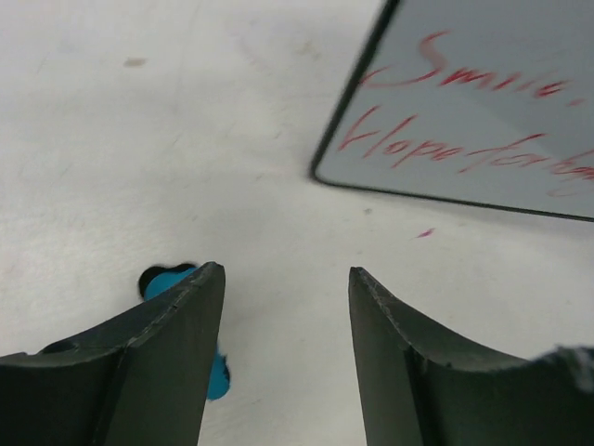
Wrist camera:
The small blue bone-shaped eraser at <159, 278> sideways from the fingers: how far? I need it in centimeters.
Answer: Left by 7.5 centimeters
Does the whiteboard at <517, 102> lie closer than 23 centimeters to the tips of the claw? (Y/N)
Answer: Y
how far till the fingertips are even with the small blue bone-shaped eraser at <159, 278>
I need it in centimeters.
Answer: 4.2 centimeters
